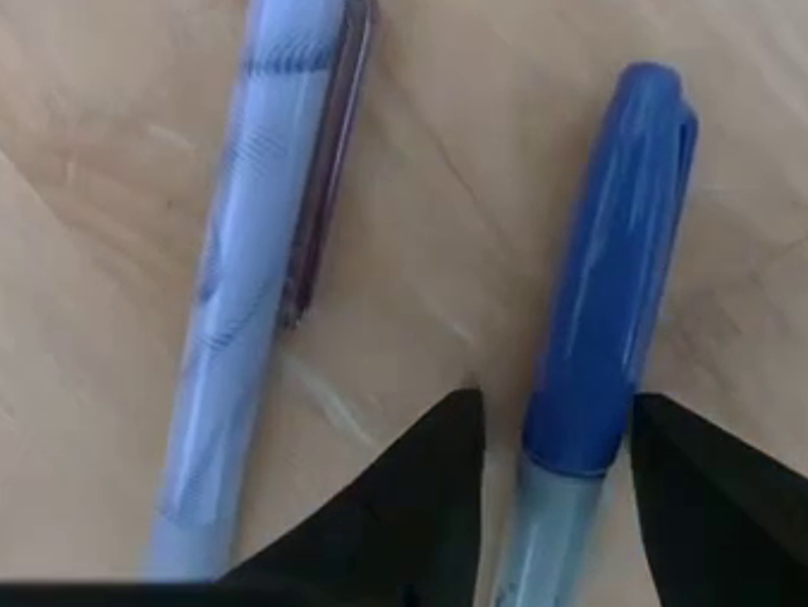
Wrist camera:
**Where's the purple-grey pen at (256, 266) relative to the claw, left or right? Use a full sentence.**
To reach the purple-grey pen at (256, 266), the hand has to go left.

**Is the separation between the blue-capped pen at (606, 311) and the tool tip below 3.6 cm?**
Yes

